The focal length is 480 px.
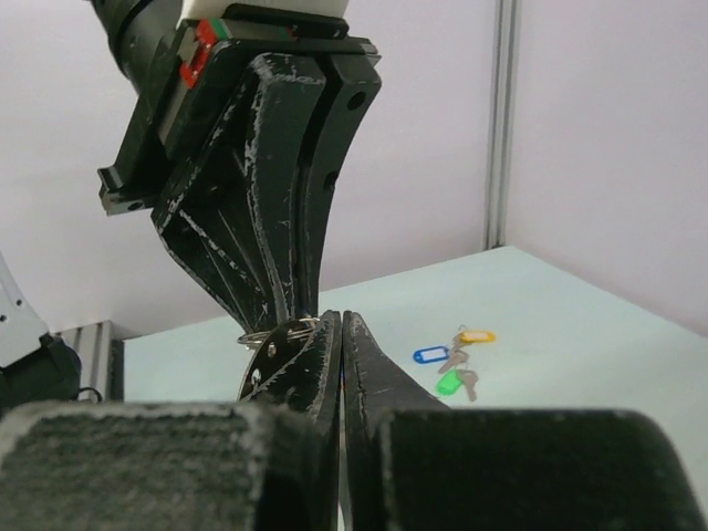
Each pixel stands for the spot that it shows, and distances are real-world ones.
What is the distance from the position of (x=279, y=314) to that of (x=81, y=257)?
2.117ft

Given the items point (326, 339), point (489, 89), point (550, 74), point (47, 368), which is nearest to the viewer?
point (326, 339)

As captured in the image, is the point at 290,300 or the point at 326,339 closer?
the point at 326,339

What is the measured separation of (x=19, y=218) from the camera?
2.139ft

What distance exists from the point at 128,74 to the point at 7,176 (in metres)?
0.595

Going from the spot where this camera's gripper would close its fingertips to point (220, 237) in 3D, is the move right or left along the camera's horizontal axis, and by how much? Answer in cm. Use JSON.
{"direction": "left", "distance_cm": 4.8}

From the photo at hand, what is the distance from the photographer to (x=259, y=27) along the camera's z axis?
135 mm

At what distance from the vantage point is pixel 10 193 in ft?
2.085

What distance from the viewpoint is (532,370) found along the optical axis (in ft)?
1.903

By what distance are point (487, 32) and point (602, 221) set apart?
1.238 feet

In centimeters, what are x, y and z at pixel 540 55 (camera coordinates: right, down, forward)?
(30.5, -34.3, 78.1)

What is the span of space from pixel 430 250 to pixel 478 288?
0.191 metres

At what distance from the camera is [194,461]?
3.2 centimetres

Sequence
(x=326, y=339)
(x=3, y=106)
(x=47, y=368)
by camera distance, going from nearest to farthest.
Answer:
1. (x=326, y=339)
2. (x=47, y=368)
3. (x=3, y=106)

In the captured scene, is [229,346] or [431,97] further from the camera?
[431,97]

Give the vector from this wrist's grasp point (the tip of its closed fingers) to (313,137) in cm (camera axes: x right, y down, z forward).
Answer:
(-1.0, -6.1, 1.1)

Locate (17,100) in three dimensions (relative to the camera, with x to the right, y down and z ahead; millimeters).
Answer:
(-435, -214, 600)

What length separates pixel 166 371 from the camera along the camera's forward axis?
0.618 metres

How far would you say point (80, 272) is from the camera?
2.324ft

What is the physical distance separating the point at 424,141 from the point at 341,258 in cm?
25.8

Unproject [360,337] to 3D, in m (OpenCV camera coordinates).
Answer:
(0.001, 0.017, 0.114)

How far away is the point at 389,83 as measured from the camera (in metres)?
0.789

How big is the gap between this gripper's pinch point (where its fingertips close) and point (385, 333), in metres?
0.540

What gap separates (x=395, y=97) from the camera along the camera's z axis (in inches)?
31.58

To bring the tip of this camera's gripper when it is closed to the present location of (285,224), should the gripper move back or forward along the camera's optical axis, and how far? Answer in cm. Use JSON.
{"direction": "forward", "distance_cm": 1.9}

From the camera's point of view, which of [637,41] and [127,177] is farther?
[637,41]

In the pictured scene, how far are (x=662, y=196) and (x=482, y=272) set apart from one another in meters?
0.286
